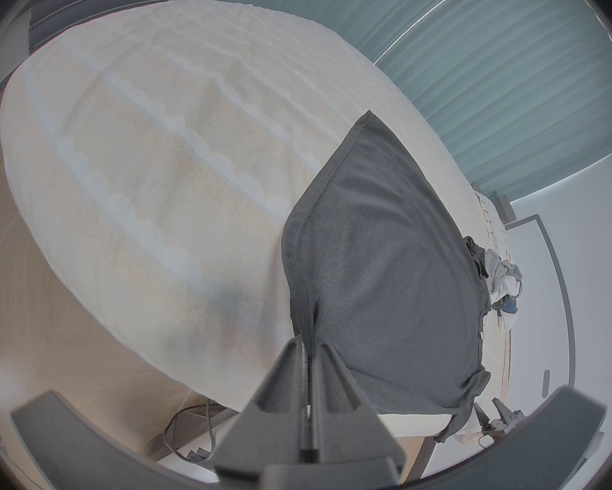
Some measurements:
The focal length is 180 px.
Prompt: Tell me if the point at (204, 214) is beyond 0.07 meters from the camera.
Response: Yes.

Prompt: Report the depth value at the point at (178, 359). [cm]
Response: Close to 8.8 centimeters.

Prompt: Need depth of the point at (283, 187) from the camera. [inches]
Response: Looks like 6.1 inches.

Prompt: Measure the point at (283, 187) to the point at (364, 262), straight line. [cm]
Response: Approximately 9.9 centimeters.

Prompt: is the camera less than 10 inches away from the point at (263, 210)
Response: Yes.

